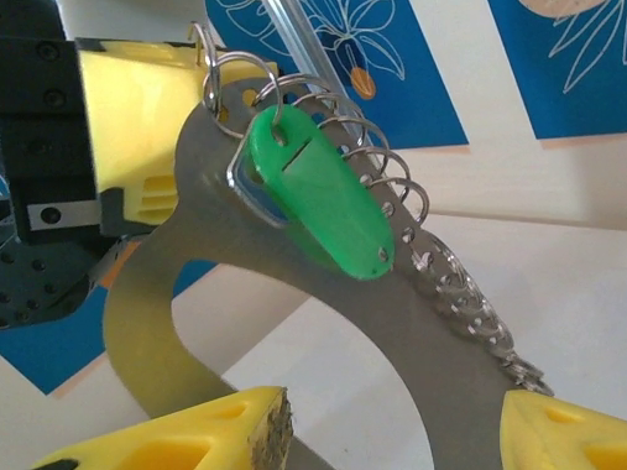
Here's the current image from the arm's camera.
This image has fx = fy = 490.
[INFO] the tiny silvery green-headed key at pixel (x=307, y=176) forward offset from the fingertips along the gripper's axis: 1.3 inches
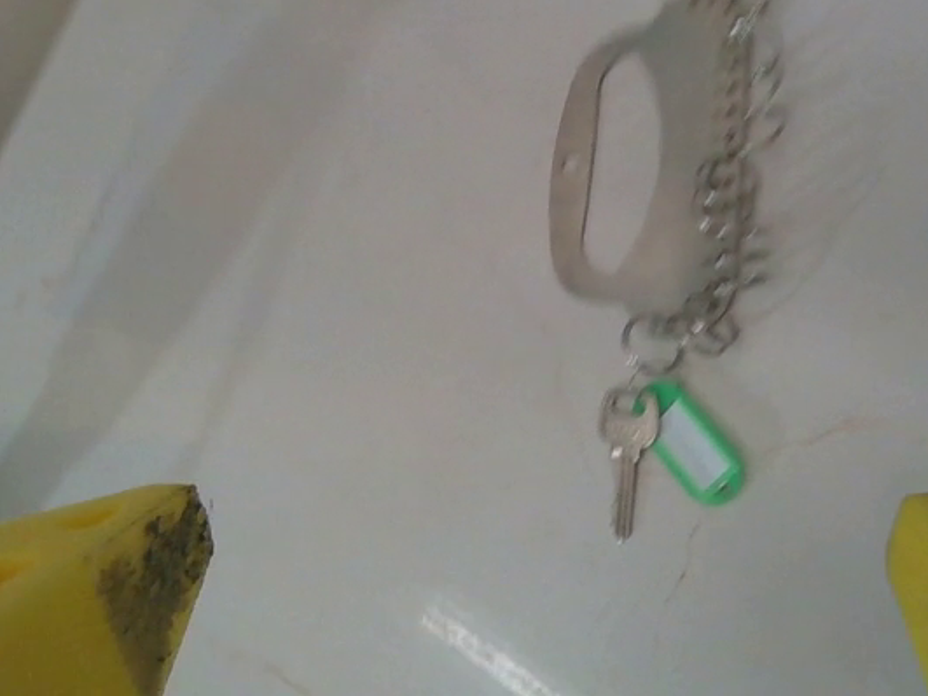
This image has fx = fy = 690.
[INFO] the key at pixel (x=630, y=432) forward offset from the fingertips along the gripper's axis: 5.3 inches
